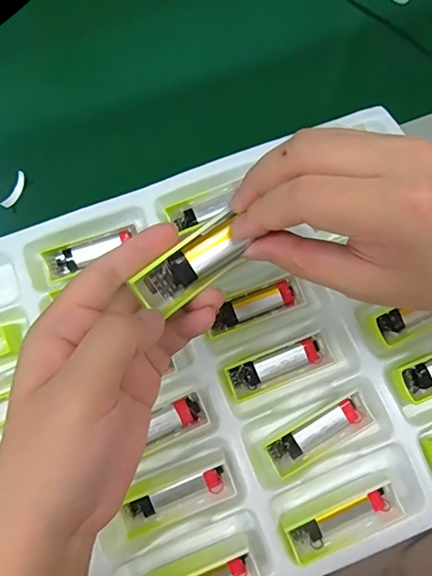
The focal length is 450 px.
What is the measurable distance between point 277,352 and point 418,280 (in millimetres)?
153

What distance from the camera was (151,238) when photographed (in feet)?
0.785

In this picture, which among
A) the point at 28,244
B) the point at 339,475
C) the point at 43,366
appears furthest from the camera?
the point at 28,244

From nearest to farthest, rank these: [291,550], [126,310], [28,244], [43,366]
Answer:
1. [43,366]
2. [126,310]
3. [291,550]
4. [28,244]

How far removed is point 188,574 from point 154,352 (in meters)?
0.163

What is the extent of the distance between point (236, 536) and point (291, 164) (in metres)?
0.257

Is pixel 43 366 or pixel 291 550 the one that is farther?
pixel 291 550

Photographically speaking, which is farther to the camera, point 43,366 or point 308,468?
point 308,468

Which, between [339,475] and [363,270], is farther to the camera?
[339,475]

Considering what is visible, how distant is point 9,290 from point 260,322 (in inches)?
8.33

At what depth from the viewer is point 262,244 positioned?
220 millimetres

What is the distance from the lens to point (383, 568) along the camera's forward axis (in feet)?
1.045

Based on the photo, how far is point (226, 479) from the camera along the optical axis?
0.317 meters

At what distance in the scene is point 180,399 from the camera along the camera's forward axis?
33.1 cm

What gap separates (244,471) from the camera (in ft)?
1.030

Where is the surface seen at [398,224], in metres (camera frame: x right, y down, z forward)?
(0.072, -0.025, 0.172)

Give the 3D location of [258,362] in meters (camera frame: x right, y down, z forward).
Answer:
(0.032, 0.055, 0.334)

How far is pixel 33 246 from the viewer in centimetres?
36.7

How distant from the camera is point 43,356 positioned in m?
0.200

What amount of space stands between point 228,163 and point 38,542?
0.981ft

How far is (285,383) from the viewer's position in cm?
33.1

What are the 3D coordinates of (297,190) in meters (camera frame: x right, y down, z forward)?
(0.034, -0.040, 0.181)

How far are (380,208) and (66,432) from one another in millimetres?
148
